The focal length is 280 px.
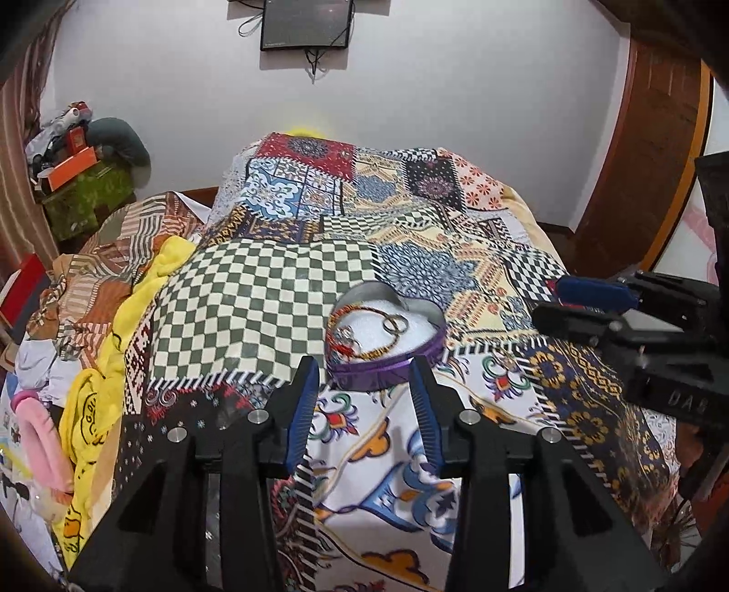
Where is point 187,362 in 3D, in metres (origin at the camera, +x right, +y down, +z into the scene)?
(-0.165, 0.063, 0.215)

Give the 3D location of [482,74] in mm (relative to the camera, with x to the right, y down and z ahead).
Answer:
(625, -1168, 1053)

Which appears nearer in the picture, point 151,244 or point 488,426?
point 488,426

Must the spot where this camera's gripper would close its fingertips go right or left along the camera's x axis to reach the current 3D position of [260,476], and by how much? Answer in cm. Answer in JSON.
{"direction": "left", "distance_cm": 2.6}

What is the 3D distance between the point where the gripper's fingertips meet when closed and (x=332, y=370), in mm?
80

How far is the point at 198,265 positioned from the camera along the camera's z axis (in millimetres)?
286

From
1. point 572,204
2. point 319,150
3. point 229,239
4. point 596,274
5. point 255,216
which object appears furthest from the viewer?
point 572,204

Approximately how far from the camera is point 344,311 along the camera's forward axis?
9.40 inches

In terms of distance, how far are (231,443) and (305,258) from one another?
0.26 m

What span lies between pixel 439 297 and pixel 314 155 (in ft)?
1.75

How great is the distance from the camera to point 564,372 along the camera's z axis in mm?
212

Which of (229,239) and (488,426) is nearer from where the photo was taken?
(488,426)

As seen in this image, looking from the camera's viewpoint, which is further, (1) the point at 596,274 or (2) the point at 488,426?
(1) the point at 596,274

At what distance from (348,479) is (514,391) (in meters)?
0.14

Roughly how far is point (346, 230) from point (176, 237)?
0.36 m

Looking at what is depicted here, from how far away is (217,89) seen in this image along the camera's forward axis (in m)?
0.95

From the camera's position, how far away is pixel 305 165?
57.5 centimetres

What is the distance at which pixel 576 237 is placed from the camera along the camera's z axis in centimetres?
173.8

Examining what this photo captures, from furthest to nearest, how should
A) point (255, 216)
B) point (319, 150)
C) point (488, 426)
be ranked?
point (319, 150), point (255, 216), point (488, 426)

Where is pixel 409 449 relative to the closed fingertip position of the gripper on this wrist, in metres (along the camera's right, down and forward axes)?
(0.029, 0.066, 0.029)

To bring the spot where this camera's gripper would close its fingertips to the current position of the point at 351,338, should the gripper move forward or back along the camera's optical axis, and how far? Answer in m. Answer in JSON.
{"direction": "forward", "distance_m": 0.093}

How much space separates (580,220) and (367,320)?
2.34 meters

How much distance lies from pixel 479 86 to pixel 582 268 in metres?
1.45

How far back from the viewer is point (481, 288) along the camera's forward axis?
0.29m

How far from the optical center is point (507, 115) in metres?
1.23

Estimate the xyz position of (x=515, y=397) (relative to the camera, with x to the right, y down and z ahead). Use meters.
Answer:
(0.121, 0.084, 0.191)

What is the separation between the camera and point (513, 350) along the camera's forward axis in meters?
0.23
